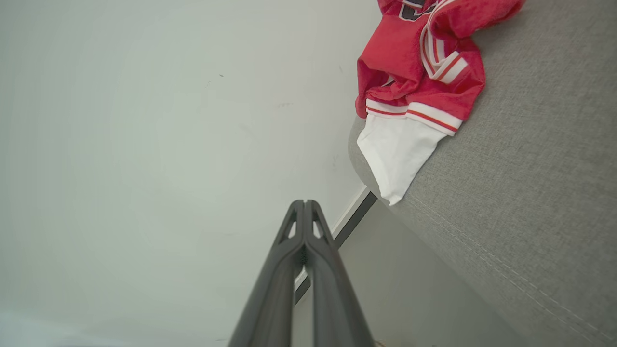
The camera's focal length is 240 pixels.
### What distance is the surface at (115, 76) from the camera at in centimeters?
53.6 centimeters.

### Quick one: depth of the surface at (228, 18) in centimeters?
53.5 centimeters.

### Depth to the surface at (183, 56), please. Measure in centimeters.
54.8 centimeters.

### In terms of depth, which comes first from the camera: the surface at (379, 180) or the surface at (203, 92)?
The surface at (379, 180).

### Checking: how far is the surface at (228, 18) from the surface at (452, 161) in centimeters?
58.8 centimeters.

